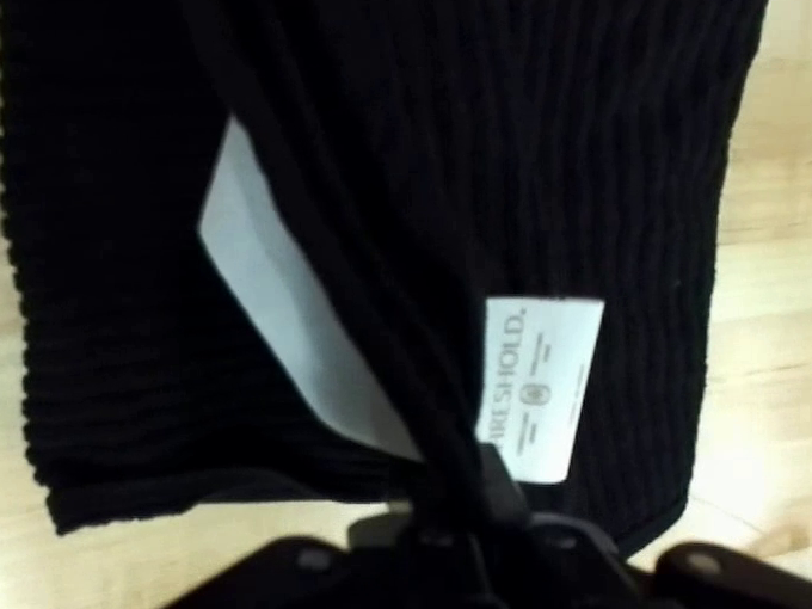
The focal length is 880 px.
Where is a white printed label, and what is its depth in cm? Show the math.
Pixel: (540, 330)
Edge pixels: (529, 481), (545, 299)
Size in the image = √((545 − 529)² + (481 − 299)²) = 183 px
Physical size ≈ 3.8 cm
Distance from the camera = focal length × physical size / size in the image = 880 × 3.8 / 183 = 18.3 cm
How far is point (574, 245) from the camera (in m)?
0.23
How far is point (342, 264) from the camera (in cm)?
15.0
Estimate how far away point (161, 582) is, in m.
0.28
